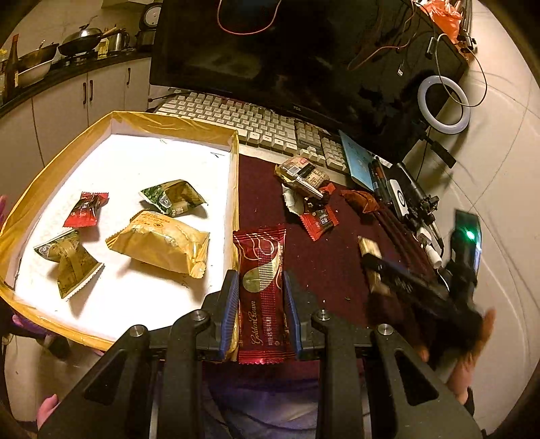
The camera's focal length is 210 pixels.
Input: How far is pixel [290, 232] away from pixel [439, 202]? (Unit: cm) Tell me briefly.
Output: A straight line from pixel [290, 232] to pixel [439, 202] would be 42.6 cm long.
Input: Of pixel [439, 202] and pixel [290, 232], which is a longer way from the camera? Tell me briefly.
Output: Of pixel [439, 202] and pixel [290, 232], the more remote from the camera is pixel [439, 202].
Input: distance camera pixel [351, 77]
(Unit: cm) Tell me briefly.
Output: Measured from the camera, pixel [351, 77] is 34.8 cm away.
